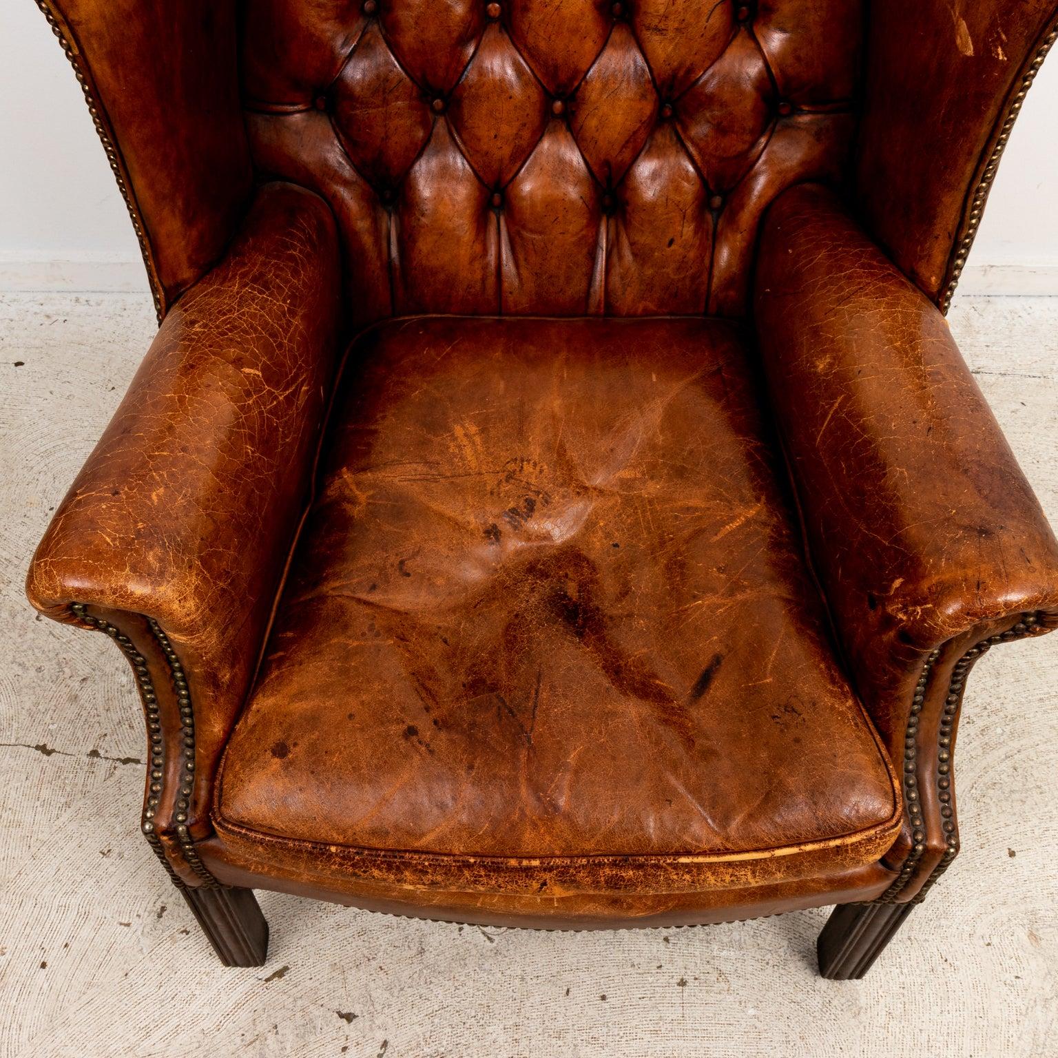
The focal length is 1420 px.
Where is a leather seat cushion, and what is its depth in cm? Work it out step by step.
Position in the image: (554, 625)
Edges: (321, 476), (892, 836)
Size in the image = √((892 - 321)² + (836 - 476)²) = 675 px
Physical size ≈ 58.0 cm
Depth = focal length · physical size / size in the image = 1420 · 58.0 / 675 = 122.0 cm
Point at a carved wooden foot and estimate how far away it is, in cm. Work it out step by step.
Position in the image: (857, 937)
Edges: (819, 971), (912, 904)
Size in the image = √((912 - 819)² + (971 - 904)²) = 115 px
Physical size ≈ 10.9 cm
Depth = focal length · physical size / size in the image = 1420 · 10.9 / 115 = 134.6 cm
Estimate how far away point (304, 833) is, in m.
1.134
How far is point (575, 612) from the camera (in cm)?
124.6
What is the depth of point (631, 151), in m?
1.436
